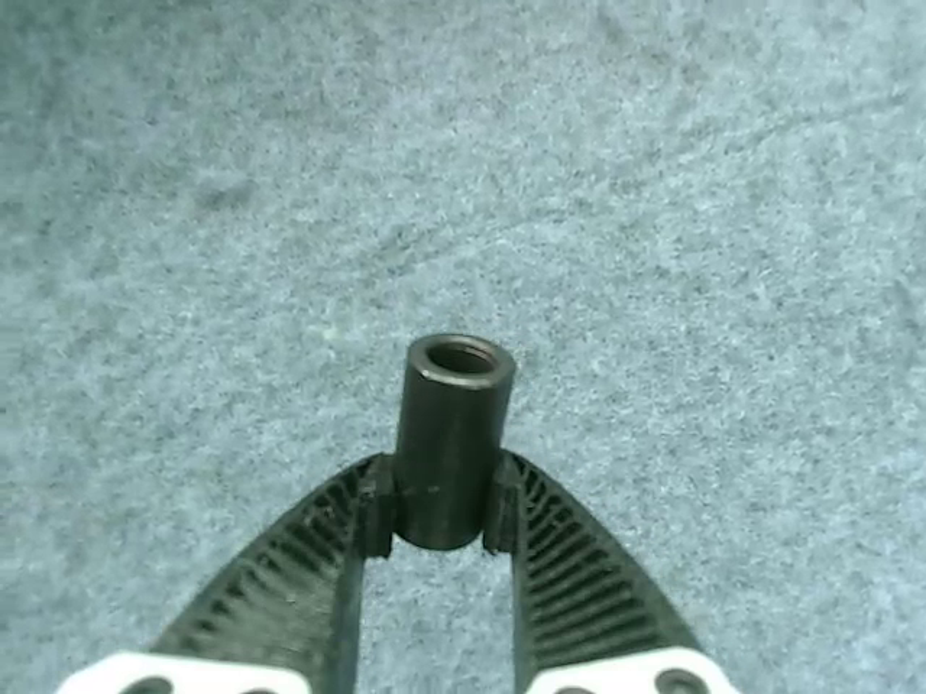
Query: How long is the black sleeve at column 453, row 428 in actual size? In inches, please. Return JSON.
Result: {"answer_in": 1.5}
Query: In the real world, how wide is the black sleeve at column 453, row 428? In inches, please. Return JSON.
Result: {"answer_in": 0.7}
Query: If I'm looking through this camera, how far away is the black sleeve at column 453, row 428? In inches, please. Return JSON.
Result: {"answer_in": 4.2}
